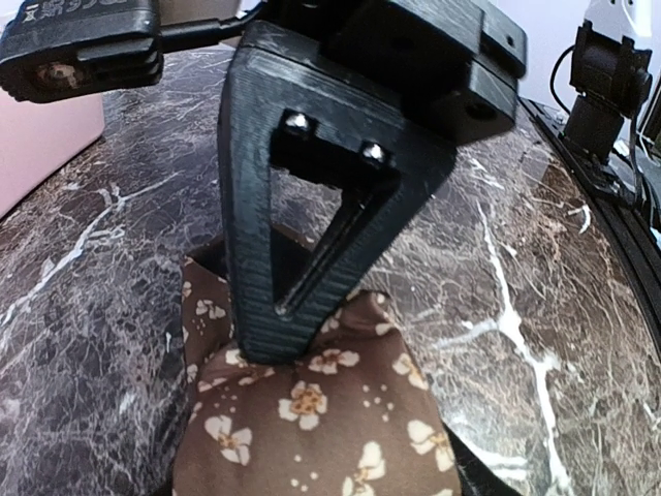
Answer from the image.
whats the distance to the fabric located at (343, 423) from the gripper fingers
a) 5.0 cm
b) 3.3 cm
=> b
